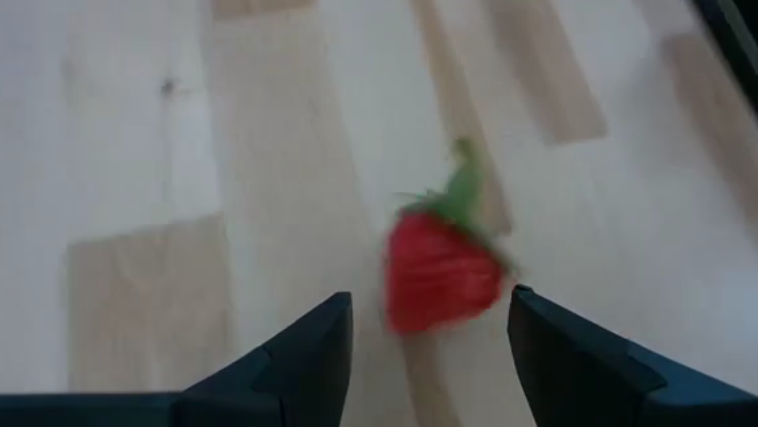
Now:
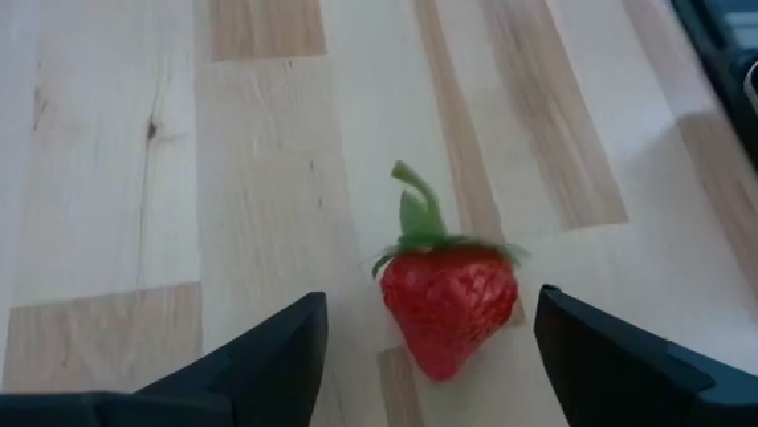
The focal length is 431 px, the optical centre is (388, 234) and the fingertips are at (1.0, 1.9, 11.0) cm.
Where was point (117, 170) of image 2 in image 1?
[141, 122]
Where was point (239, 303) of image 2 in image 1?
[256, 230]
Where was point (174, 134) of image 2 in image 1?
[187, 88]
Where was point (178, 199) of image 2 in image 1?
[196, 143]
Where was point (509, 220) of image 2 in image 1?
[494, 141]
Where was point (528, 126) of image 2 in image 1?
[508, 53]
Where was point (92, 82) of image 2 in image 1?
[111, 49]
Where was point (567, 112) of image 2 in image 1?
[547, 37]
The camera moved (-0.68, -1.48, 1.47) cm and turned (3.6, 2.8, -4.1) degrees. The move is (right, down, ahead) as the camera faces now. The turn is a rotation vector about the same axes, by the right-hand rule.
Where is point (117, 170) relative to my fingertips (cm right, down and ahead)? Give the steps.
Same point in image 1: (141, 122)
Lens distortion: small
Without the rotation = (141, 122) rotated by (-3.6, -2.8, 4.1) degrees = (124, 129)
Disparity in y = 129 - 170 = -41 px
Pixels from centre = 129 - 234 = -105 px
Depth = (focal length * move down - pixels from centre * move ahead) / disparity = (431 * (-1.48) - (-105) * 1.47) / (-41) = (-637.88 - (-154.35)) / (-41) = -483.53 / (-41) = 11.8 cm
Right of the camera = (x - centre x) * depth / focal length = (117 - 388) * 11.8 / 431 = -7.4 cm
Down from the camera = (y - centre y) * depth / focal length = (170 - 234) * 11.8 / 431 = -1.8 cm
Offset = (right, down, depth) - fingertips = (-7.4, -1.8, 11.8) - (1.0, 1.9, 11.0) = (-8.4, -3.7, 0.8) cm
Between the fingers? no
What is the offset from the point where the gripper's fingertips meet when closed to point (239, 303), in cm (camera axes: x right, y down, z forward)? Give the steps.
Same point in image 1: (256, 230)
Lens distortion: small
Without the rotation = (256, 230) rotated by (-3.6, -2.8, 4.1) degrees = (232, 247)
Disparity in y = 247 - 303 = -56 px
Pixels from centre = 247 - 234 = 13 px
Depth = (focal length * move down - pixels from centre * move ahead) / disparity = (431 * (-1.48) - 13 * 1.47) / (-56) = (-637.88 - 19.11) / (-56) = -656.99 / (-56) = 11.7 cm
Right of the camera = (x - centre x) * depth / focal length = (239 - 388) * 11.7 / 431 = -4.0 cm
Down from the camera = (y - centre y) * depth / focal length = (303 - 234) * 11.7 / 431 = 1.9 cm
Offset = (right, down, depth) - fingertips = (-4.0, 1.9, 11.7) - (1.0, 1.9, 11.0) = (-5.0, 0.0, 0.7) cm
Between the fingers? no
